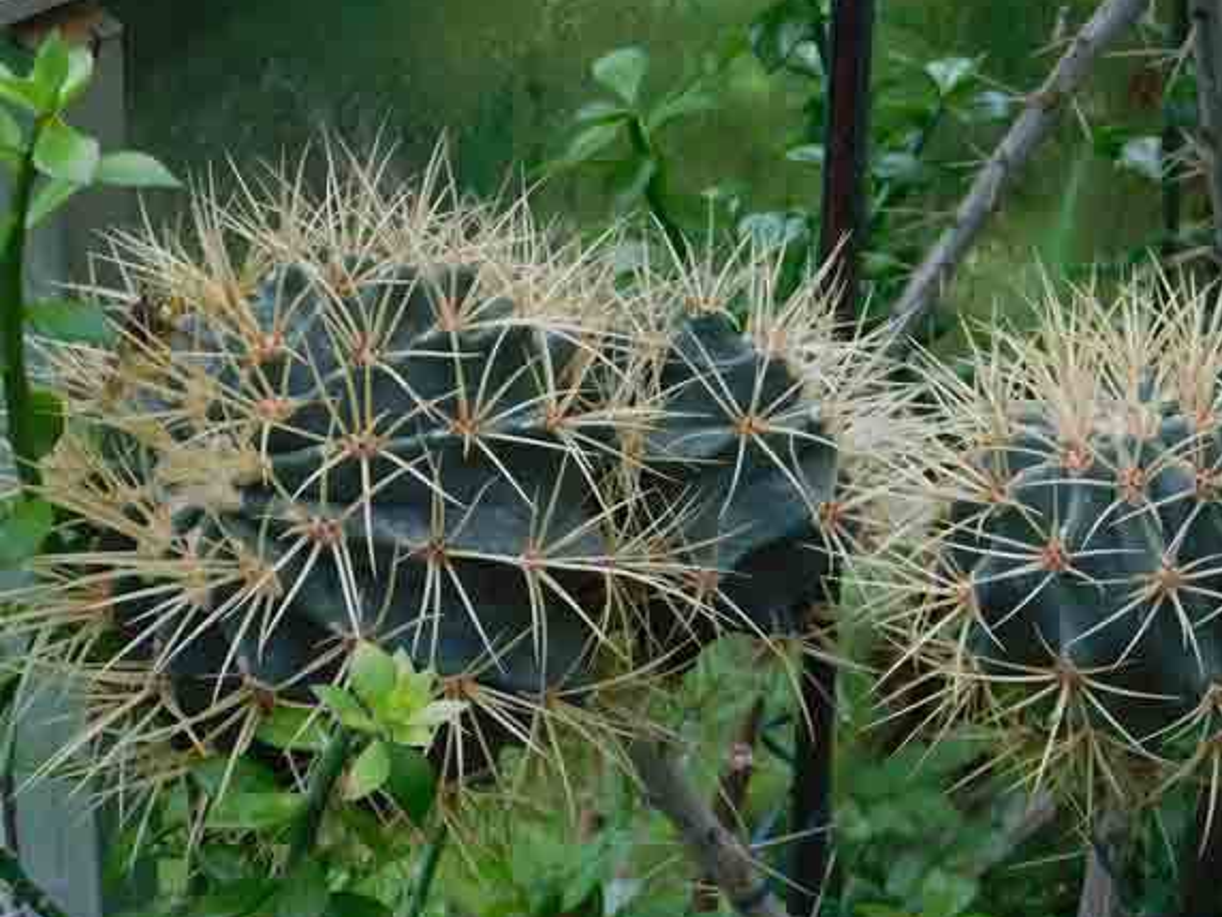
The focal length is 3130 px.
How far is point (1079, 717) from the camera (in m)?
0.598
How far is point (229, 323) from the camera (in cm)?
58.8
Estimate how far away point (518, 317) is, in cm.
58.5
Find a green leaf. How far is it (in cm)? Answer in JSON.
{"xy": [255, 811], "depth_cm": 57.1}
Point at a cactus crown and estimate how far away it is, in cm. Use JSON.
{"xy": [432, 467], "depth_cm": 56.6}
